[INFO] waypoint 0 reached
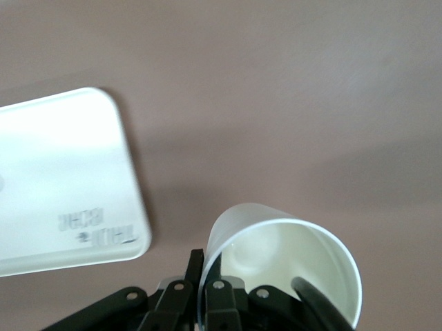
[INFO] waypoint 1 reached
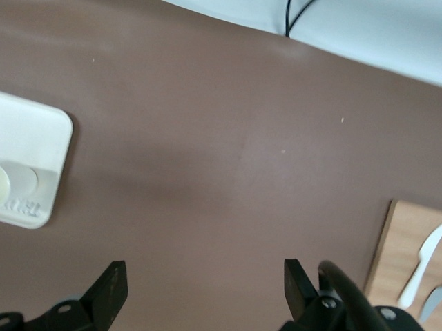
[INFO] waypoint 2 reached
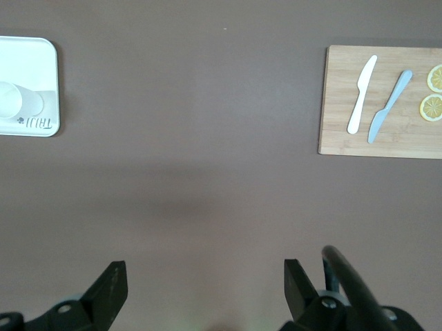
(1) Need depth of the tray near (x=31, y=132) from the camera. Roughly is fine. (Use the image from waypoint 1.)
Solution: Estimated at 48 cm.
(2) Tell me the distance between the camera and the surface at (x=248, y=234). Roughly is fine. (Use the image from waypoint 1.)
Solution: 50 cm or so.
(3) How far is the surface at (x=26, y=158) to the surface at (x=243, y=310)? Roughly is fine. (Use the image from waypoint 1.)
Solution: Best guess: 49 cm.
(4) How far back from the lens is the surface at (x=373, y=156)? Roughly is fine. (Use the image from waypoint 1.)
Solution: The surface at (x=373, y=156) sits about 50 cm away.
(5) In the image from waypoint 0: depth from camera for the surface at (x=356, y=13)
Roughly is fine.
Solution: I'd say 27 cm.
